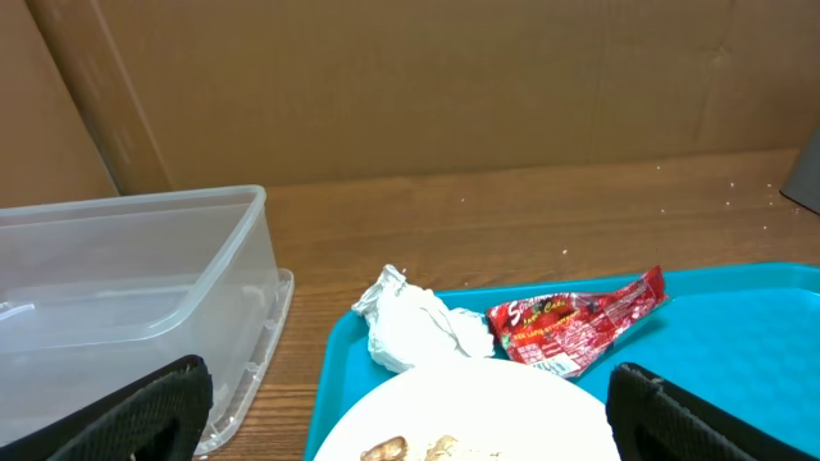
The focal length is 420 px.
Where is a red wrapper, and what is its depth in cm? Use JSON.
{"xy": [556, 331], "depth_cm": 30.7}
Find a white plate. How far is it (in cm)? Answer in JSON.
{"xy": [500, 404], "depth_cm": 25.5}
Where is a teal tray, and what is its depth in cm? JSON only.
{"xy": [727, 339], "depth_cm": 29.8}
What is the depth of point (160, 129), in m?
0.62
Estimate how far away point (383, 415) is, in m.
0.25
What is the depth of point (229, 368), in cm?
28.7
